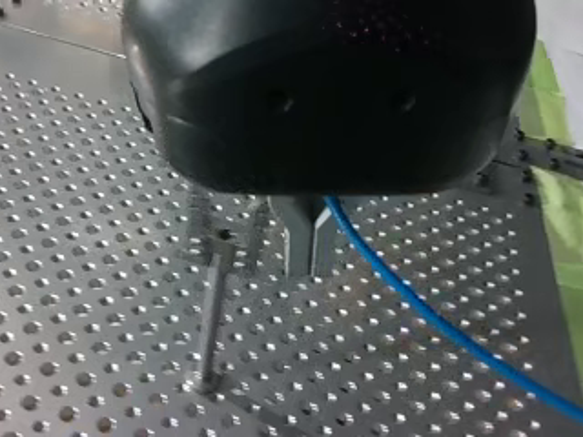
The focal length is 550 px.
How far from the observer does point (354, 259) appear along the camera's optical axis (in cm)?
38.8

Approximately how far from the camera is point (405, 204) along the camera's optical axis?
17.35 inches

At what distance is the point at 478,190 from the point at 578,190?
94 millimetres

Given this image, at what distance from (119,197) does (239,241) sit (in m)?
0.194

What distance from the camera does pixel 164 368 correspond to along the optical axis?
308 millimetres

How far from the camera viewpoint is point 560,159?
1.713 feet

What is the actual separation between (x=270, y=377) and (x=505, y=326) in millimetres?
170

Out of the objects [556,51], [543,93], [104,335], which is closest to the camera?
[104,335]

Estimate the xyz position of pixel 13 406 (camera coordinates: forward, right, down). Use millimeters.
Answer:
(273, -141, 96)

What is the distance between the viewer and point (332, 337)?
1.124 ft

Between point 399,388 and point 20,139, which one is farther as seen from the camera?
point 20,139

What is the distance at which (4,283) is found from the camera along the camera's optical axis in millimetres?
321

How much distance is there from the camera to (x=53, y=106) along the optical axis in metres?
0.437

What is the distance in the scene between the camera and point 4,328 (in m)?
0.301

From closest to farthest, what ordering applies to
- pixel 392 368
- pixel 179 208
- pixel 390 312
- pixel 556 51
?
1. pixel 392 368
2. pixel 390 312
3. pixel 179 208
4. pixel 556 51

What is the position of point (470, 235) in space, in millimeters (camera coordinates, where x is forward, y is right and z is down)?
(429, 137, 13)

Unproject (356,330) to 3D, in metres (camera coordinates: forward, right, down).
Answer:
(0.350, 0.041, 0.071)

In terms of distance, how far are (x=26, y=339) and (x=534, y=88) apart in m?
0.547

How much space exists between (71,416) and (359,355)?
6.50 inches

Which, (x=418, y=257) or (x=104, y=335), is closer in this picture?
(x=104, y=335)

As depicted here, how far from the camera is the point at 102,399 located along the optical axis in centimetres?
28.6

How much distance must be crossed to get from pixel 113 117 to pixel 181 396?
9.65 inches

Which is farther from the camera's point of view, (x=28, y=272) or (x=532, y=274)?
(x=532, y=274)
